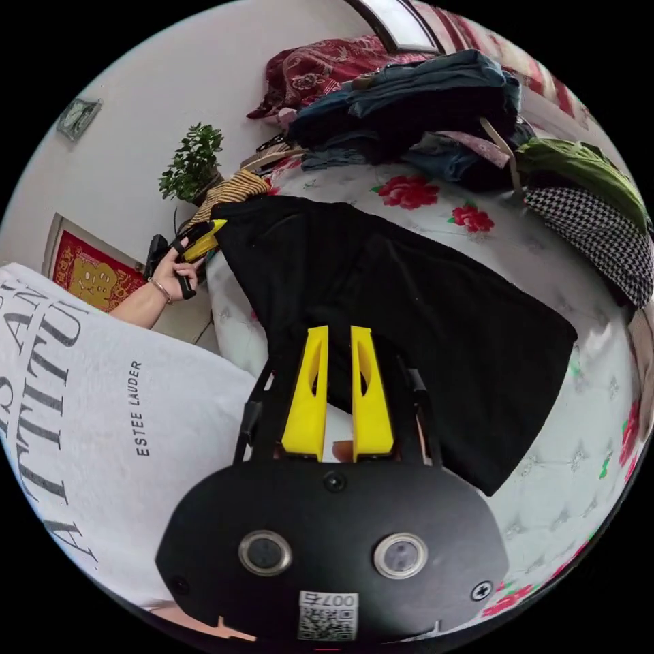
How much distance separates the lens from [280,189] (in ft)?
2.148

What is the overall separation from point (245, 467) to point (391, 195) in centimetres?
55.9

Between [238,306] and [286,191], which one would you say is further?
[286,191]

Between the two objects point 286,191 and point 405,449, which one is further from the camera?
point 286,191

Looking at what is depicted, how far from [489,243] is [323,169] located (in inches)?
24.90

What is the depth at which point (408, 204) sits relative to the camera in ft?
1.213

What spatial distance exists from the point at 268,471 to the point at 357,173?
71.2 cm

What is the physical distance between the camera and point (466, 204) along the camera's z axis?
0.994 feet

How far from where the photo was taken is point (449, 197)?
1.068ft

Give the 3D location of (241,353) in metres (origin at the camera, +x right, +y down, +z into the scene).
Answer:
(-0.211, 0.045, 0.427)

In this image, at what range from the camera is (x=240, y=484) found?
0.042m

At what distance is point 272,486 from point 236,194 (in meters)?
0.822

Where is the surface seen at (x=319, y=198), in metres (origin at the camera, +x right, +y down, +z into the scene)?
(-0.033, -0.424, 0.515)

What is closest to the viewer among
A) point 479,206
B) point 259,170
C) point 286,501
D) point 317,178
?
point 286,501

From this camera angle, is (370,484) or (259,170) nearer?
(370,484)

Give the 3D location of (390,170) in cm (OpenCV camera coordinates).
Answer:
(17.9, -48.1, 42.8)

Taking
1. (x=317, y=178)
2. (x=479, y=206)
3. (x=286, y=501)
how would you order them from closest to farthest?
(x=286, y=501)
(x=479, y=206)
(x=317, y=178)

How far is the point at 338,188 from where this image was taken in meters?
0.496

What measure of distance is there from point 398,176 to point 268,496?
25.39 inches

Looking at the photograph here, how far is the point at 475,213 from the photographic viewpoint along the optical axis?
0.290 metres

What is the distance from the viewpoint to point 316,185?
55.0 centimetres

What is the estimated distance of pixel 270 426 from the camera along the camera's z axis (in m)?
0.066

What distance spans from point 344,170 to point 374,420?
0.744 m
